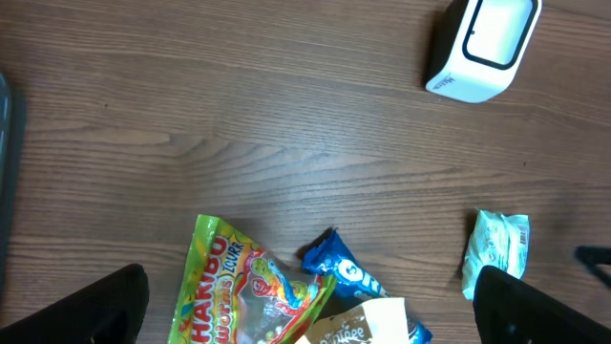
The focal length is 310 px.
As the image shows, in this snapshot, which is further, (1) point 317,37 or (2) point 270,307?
(1) point 317,37

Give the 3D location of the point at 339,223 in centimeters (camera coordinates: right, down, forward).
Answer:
(4.0, 6.2, 38.6)

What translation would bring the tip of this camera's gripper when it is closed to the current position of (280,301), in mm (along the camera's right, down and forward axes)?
(-26, 94, 214)

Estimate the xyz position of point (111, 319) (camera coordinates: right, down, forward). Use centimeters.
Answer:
(-5.0, 3.7, 7.8)

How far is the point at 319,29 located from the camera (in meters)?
0.391

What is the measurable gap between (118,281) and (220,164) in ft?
0.945

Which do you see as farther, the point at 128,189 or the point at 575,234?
the point at 575,234

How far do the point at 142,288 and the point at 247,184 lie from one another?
0.903 ft

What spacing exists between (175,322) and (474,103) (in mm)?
470

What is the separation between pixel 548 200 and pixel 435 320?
0.241 m

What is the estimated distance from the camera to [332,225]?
384 mm

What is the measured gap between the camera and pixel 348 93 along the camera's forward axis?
0.395 m

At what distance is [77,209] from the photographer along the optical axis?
1.091 feet

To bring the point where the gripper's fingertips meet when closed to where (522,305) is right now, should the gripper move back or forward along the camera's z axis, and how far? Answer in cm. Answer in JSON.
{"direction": "back", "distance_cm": 2.5}

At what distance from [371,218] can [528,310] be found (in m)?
0.328

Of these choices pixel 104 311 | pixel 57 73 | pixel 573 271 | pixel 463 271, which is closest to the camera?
pixel 104 311

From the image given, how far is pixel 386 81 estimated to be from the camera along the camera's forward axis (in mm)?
405

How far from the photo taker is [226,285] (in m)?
0.321

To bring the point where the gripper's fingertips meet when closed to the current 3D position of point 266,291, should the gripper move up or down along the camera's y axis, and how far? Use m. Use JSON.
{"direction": "down", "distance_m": 0.085}

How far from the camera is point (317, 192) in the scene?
1.254 feet

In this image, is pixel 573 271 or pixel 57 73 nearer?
pixel 57 73

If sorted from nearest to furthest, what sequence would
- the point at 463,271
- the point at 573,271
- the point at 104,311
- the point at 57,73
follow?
the point at 104,311
the point at 57,73
the point at 463,271
the point at 573,271

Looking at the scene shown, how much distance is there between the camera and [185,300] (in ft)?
1.121

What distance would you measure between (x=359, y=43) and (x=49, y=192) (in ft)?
1.309

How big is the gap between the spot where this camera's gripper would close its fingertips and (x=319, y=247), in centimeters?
27.2

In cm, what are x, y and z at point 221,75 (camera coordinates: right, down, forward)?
(-10.2, -11.6, 36.7)

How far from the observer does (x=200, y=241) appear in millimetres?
352
